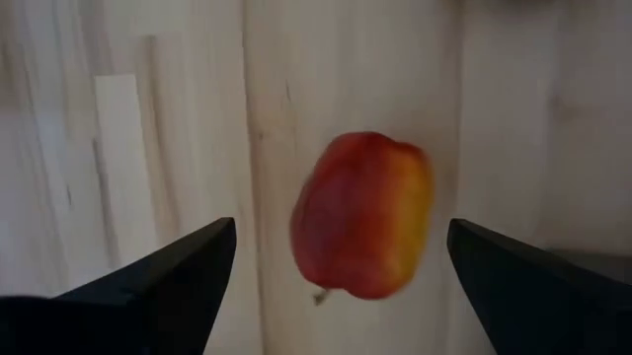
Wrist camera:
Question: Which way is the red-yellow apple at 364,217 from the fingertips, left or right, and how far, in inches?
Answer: Right by 0.5in

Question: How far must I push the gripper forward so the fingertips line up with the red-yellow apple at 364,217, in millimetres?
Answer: ~47mm

